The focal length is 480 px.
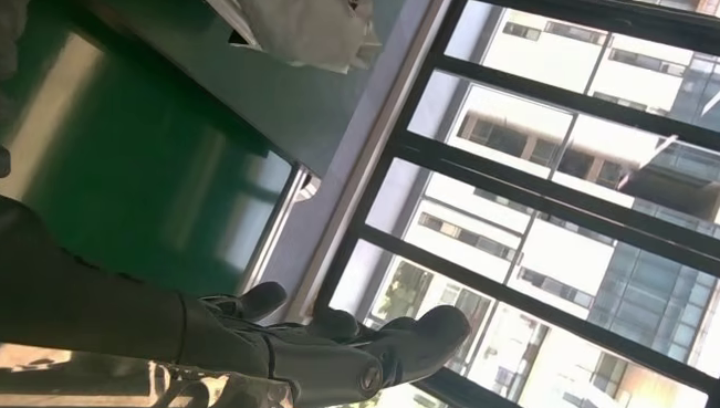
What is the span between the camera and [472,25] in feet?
9.504

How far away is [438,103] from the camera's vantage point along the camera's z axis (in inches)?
111.56

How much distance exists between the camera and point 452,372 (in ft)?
8.233

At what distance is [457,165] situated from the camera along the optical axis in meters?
2.747

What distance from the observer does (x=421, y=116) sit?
2804 mm

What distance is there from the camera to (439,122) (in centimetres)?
282.7

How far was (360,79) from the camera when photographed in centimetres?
71.3
